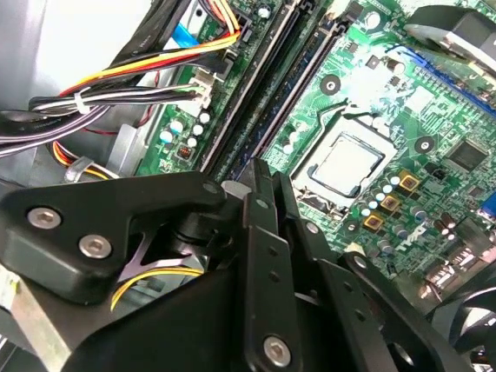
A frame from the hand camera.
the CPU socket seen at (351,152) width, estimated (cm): 5.8
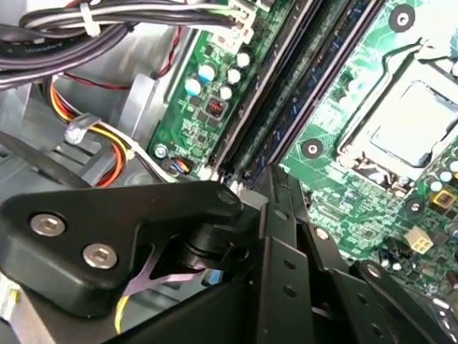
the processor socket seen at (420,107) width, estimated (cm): 5.2
